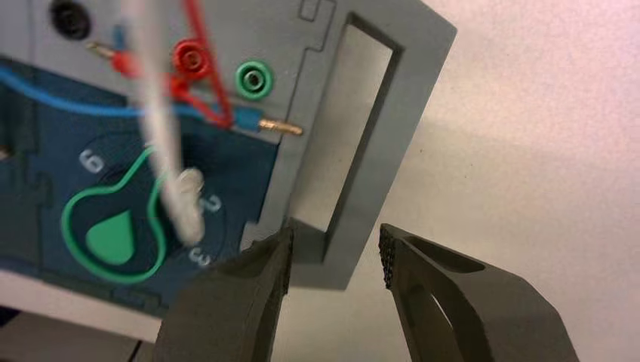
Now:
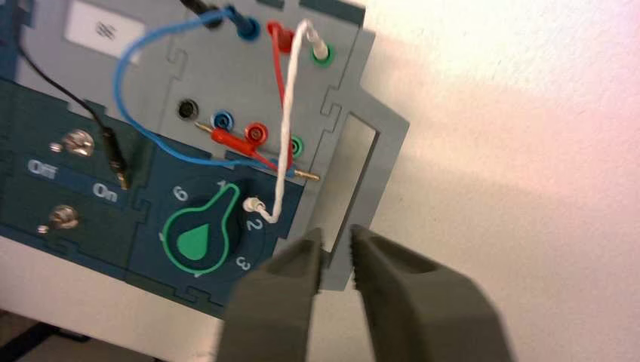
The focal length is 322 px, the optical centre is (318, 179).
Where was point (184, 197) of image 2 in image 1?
[98, 166]
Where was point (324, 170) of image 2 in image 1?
[309, 117]
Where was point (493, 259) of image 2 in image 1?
[537, 224]
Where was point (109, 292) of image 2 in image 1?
hidden
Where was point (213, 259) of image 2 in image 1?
[146, 260]
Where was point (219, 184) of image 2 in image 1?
[146, 145]
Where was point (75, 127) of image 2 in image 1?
out of view
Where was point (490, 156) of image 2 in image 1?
[552, 86]
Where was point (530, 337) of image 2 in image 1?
[571, 311]
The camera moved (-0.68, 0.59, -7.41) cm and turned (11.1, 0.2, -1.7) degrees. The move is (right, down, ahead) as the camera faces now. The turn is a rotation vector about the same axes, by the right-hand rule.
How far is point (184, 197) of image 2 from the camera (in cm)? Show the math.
Same point in image 1: (98, 166)
Lens distortion: small
Corrected for the turn = (98, 166) rotated by (-11.1, -0.2, 1.7) degrees = (94, 222)
Shift in x = 94 - 184 = -90 px
Pixels from centre = 94 - 318 = -224 px
Depth = (focal length * move right - pixels from centre * move ahead) / shift = (322 * (-0.68) - (-224) * (-7.41)) / (-90) = (-218.96 - 1659.84) / (-90) = -1878.8 / (-90) = 20.9 cm
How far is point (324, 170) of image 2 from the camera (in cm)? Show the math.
Same point in image 1: (309, 117)
Lens distortion: small
Corrected for the turn = (309, 117) rotated by (-11.1, -0.2, 1.7) degrees = (309, 180)
Shift in x = 309 - 324 = -15 px
Pixels from centre = 309 - 318 = -9 px
Depth = (focal length * move right - pixels from centre * move ahead) / shift = (322 * (-0.68) - (-9) * (-7.41)) / (-15) = (-218.96 - 66.69) / (-15) = -285.65 / (-15) = 19.0 cm
